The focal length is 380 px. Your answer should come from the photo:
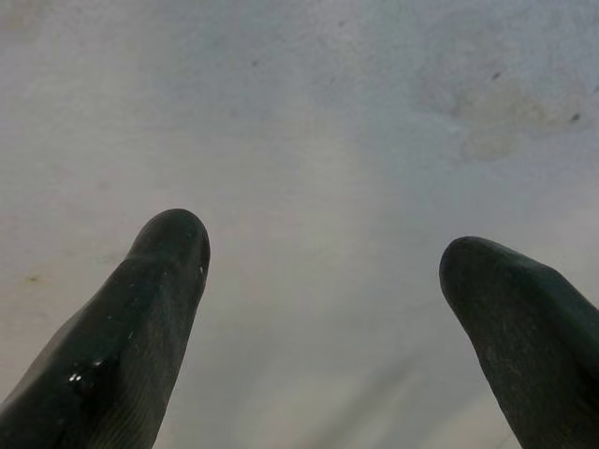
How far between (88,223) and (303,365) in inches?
9.20

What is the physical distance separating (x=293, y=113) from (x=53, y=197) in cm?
16.4

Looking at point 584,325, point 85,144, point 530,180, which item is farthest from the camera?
point 530,180

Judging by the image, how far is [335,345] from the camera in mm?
359

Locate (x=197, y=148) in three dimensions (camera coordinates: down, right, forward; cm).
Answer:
(-4.6, -6.4, 23.2)

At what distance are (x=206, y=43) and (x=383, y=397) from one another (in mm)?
392

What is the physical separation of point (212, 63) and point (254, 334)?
0.230m

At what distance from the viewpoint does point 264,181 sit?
24.9 cm

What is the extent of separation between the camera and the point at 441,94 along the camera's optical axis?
0.223 metres

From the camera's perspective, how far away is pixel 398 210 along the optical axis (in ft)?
0.891

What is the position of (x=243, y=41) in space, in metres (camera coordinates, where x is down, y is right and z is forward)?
(-0.095, -0.030, 0.198)

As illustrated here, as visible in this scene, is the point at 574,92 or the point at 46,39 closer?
the point at 46,39

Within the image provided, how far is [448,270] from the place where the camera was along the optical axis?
0.329 feet

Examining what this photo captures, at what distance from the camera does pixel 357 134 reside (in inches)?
9.22

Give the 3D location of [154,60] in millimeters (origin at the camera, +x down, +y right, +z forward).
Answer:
(-86, -78, 201)

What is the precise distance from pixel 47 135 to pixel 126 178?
4.8 centimetres

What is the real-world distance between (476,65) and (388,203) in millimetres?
100

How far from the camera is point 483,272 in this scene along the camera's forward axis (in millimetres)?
85

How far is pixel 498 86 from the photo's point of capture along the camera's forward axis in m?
0.223

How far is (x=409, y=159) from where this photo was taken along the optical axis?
24.7 cm

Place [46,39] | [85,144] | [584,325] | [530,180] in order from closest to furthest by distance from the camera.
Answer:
[584,325], [46,39], [85,144], [530,180]

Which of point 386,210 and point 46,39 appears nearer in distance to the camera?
point 46,39

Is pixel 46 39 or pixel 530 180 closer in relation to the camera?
pixel 46 39
